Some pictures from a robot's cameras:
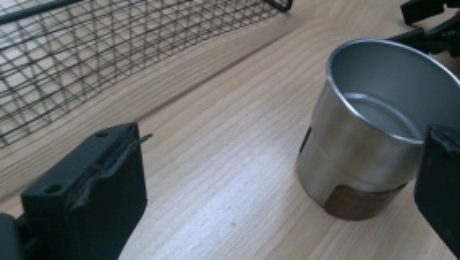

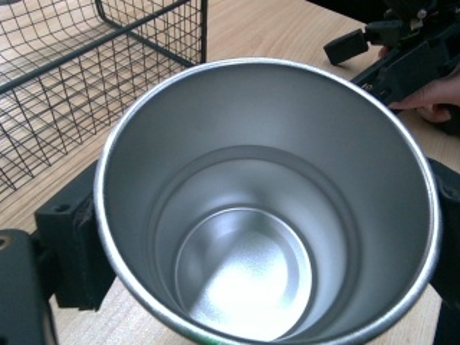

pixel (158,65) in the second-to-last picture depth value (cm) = 29.2
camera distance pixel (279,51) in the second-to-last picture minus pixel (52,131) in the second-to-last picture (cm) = 8.8
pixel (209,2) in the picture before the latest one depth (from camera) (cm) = 36.3
